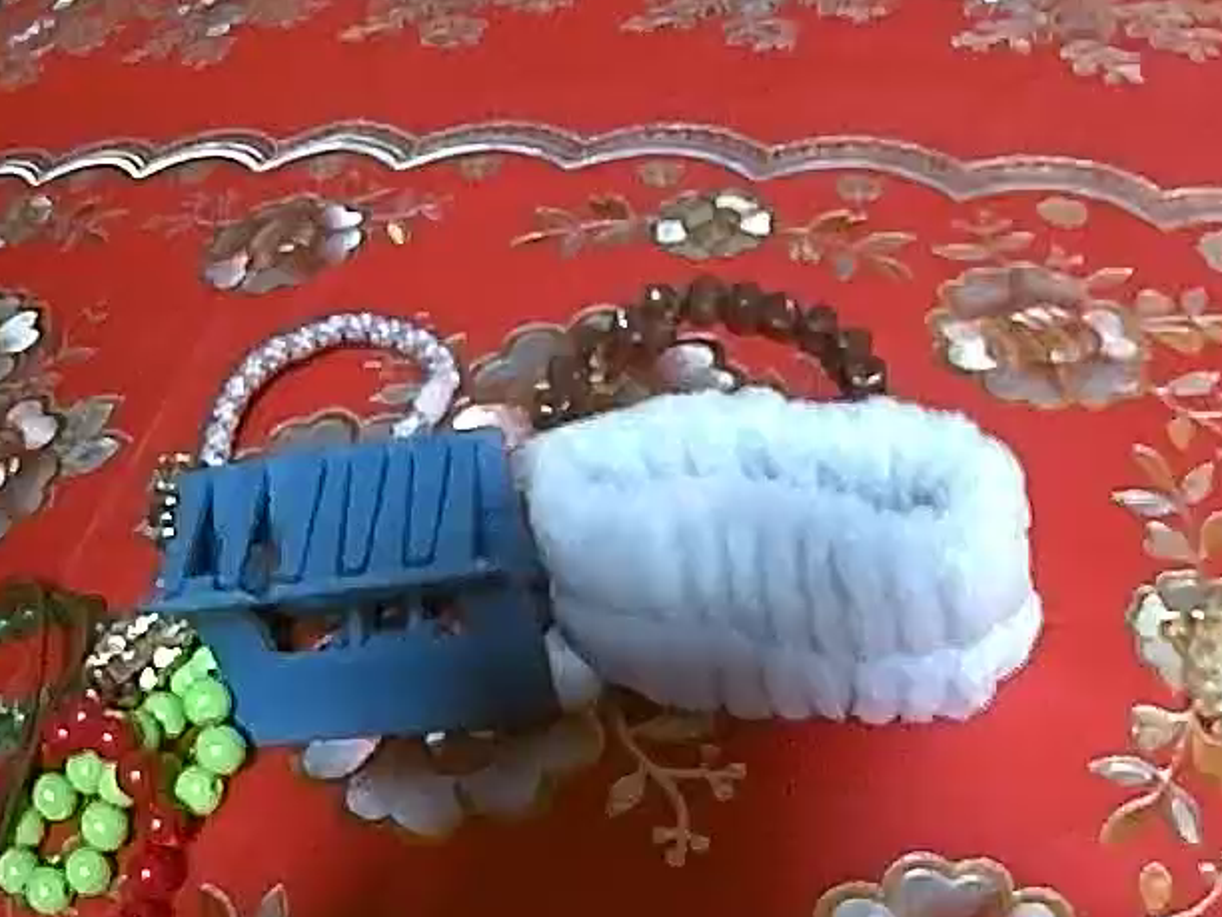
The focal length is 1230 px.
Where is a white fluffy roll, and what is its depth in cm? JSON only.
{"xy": [803, 562], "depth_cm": 18.5}
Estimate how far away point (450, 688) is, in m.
0.215
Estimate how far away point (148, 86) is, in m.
0.384
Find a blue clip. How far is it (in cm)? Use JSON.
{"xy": [362, 562], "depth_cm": 18.6}
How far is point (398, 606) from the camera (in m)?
0.212
